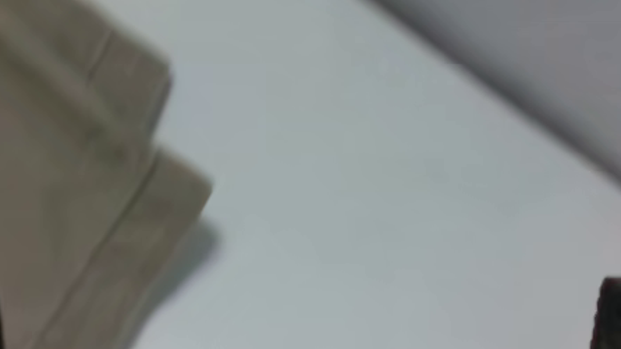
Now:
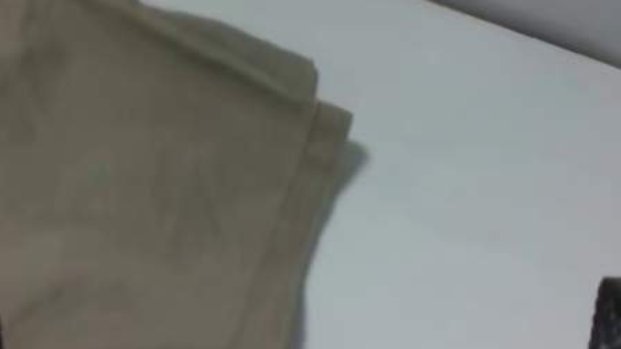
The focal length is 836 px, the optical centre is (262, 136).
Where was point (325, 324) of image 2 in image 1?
out of view
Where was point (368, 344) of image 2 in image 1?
out of view
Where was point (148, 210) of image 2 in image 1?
out of view
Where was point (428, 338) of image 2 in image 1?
out of view
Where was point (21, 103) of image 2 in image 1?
out of view
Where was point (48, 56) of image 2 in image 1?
out of view
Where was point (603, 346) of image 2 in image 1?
on the gripper
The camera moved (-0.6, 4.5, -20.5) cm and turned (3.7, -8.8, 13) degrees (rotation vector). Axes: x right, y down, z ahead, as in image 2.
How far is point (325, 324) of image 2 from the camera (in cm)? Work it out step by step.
Same point in image 1: out of view, so can't triangulate
Estimated depth ≈ 44.9 cm
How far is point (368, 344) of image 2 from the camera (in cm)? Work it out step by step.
Same point in image 1: out of view, so can't triangulate
Estimated depth ≈ 45.0 cm
